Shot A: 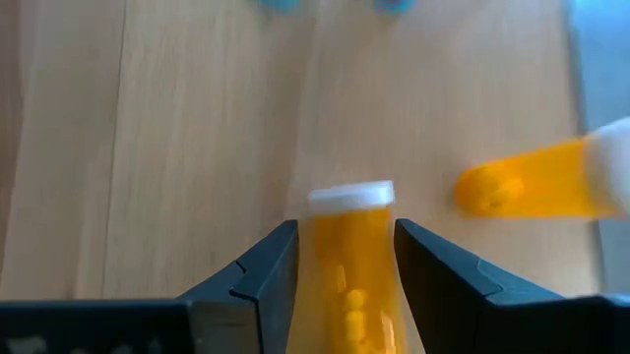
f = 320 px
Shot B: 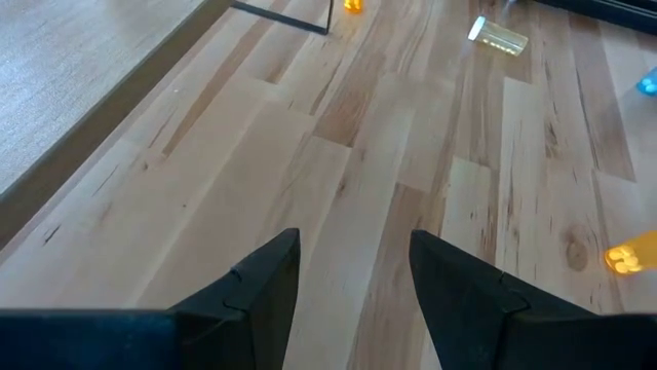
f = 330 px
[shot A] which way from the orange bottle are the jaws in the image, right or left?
Left
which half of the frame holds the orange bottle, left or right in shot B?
Right
